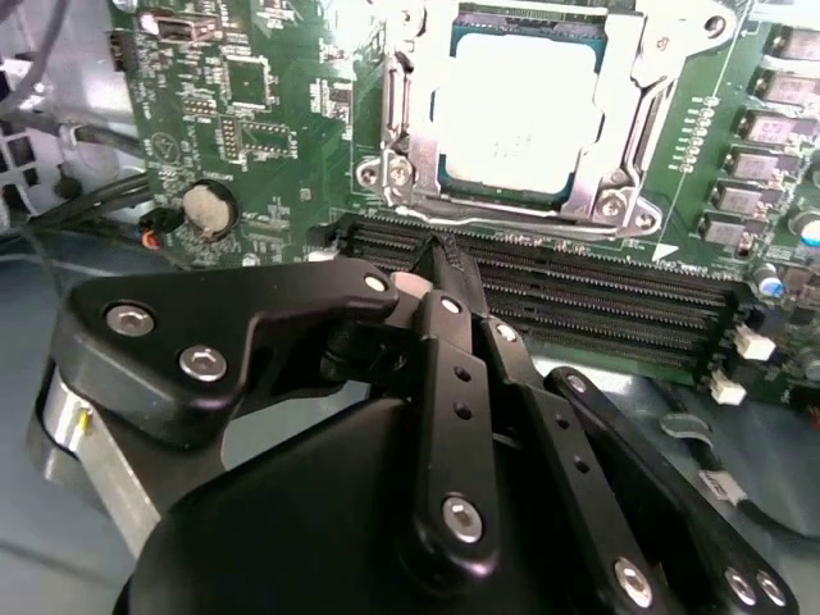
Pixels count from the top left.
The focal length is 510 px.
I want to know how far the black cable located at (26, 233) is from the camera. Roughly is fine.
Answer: 22 cm
